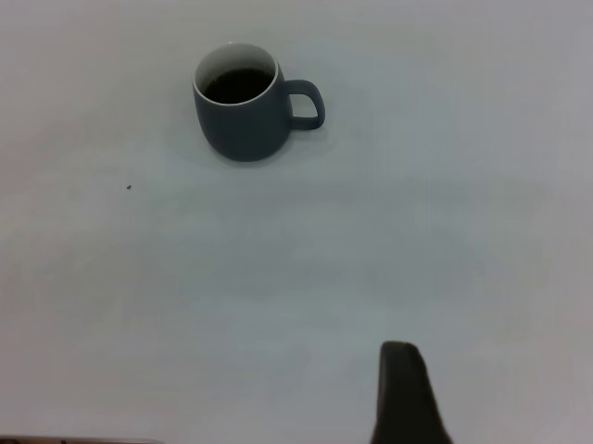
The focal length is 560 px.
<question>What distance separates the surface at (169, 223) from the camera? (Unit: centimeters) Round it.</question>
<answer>Around 55 centimeters.</answer>
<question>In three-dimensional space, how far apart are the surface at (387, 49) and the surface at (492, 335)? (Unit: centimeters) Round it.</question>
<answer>Around 34 centimeters.</answer>
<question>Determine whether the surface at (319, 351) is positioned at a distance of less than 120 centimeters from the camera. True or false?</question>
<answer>True.</answer>
